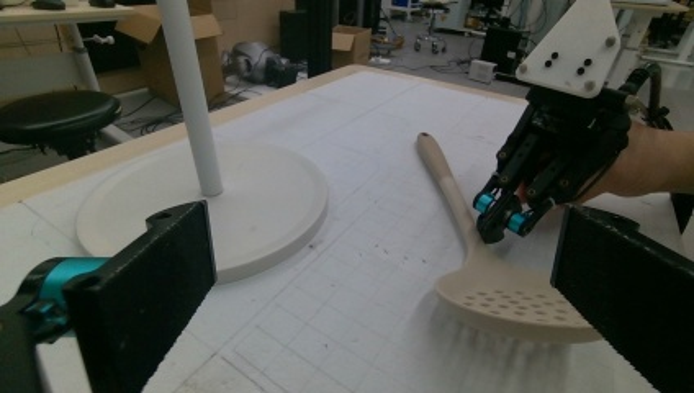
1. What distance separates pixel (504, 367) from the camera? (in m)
0.207 metres
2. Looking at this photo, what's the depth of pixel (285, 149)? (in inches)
15.8 inches
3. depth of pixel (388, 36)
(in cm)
372.9 centimetres
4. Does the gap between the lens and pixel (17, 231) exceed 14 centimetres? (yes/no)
yes
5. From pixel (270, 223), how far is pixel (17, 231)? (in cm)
20.0 centimetres
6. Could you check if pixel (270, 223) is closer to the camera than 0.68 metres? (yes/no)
yes
